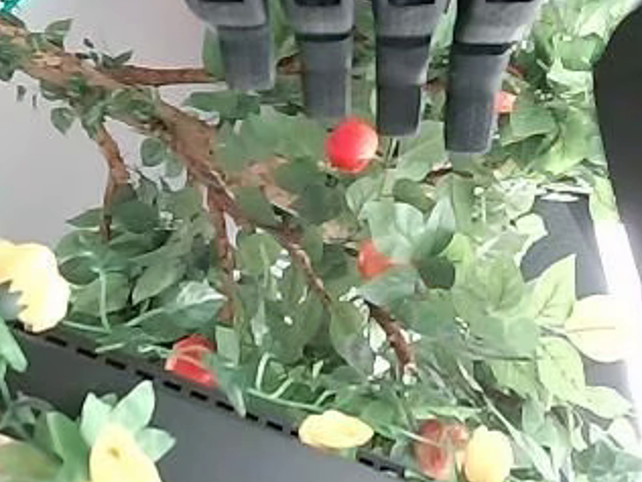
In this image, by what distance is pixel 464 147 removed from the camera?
7.35 inches

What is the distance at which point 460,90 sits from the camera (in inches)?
6.50

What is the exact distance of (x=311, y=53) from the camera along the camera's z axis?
166 mm

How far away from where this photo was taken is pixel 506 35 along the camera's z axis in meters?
0.133

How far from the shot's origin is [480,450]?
12.22 inches

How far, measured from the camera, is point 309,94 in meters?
0.185

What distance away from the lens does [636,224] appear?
78 mm

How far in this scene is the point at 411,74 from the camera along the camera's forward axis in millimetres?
162
